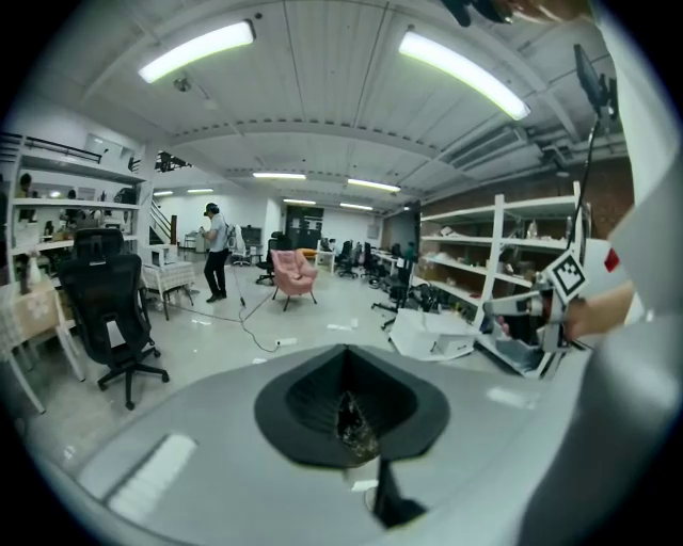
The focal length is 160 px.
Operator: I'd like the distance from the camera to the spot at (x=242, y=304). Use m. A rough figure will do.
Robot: Approximately 2.3 meters.
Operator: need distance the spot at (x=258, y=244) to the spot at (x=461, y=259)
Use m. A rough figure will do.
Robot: 5.3 meters or so.
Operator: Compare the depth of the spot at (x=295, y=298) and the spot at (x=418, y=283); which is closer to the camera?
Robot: The spot at (x=295, y=298) is nearer the lens.
